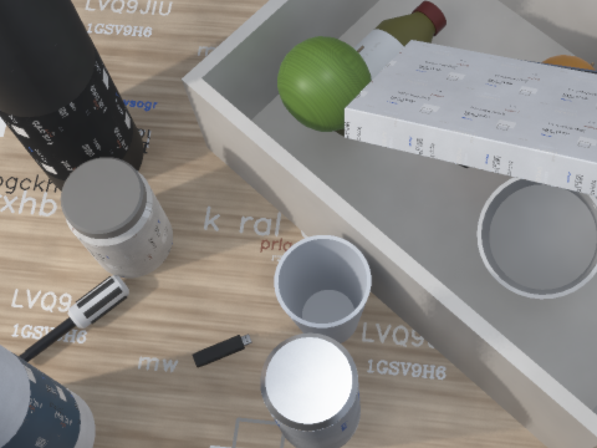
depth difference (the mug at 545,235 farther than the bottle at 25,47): 0.144 meters
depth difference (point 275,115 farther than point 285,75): 0.118 meters
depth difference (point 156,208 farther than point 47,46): 0.116 meters
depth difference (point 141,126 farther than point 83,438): 0.125 meters
